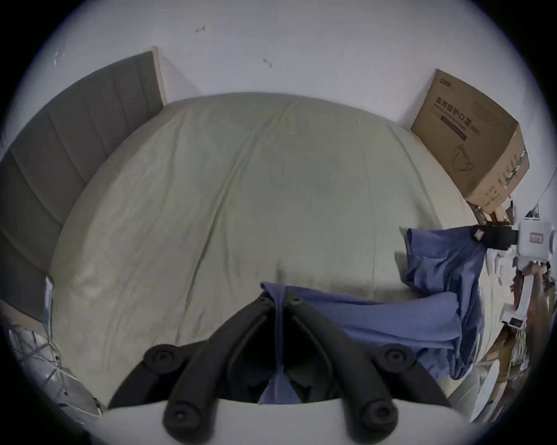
Input: What is the distance between the camera and pixel (199, 138) (centimetres)? Roughly is fine. Answer in JSON.
Output: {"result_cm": 38}
Input: What distance separates pixel (216, 226) from the camera (centimetres)? Roughly is fine. Answer in JSON.
Output: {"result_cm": 24}
Input: distance from pixel (280, 117) to pixel (216, 226) (centimetres)? Roughly is fine. Answer in JSON.
Output: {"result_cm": 44}
Input: So how far is pixel (252, 232) from pixel (250, 157) (centimetres)? Roughly is fine. Answer in JSON.
Output: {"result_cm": 19}
